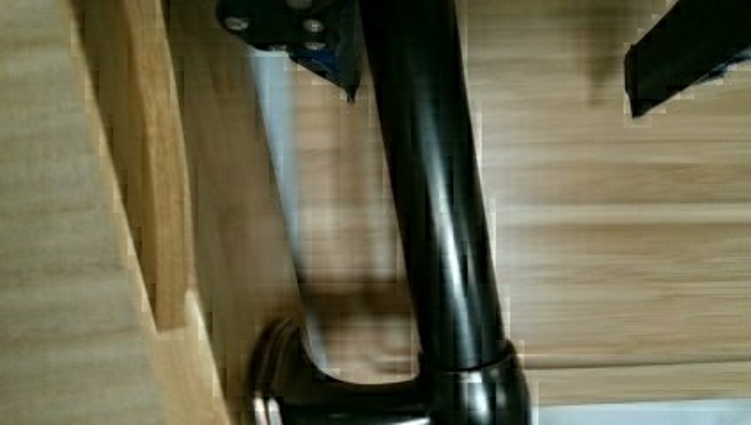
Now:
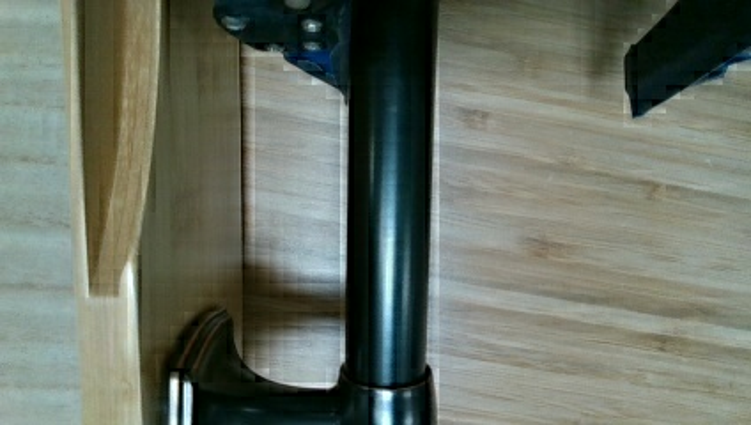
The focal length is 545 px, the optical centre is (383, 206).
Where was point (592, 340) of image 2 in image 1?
out of view
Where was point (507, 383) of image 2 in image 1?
out of view
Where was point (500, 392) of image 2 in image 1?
out of view
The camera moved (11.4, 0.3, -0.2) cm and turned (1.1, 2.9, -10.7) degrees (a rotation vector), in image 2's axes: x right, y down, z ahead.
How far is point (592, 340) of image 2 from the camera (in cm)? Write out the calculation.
Match in image 1: out of view, so can't triangulate
Depth by eye ≈ 22.1 cm
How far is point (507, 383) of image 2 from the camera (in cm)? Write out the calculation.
Match in image 1: out of view, so can't triangulate
Depth by eye ≈ 22.1 cm
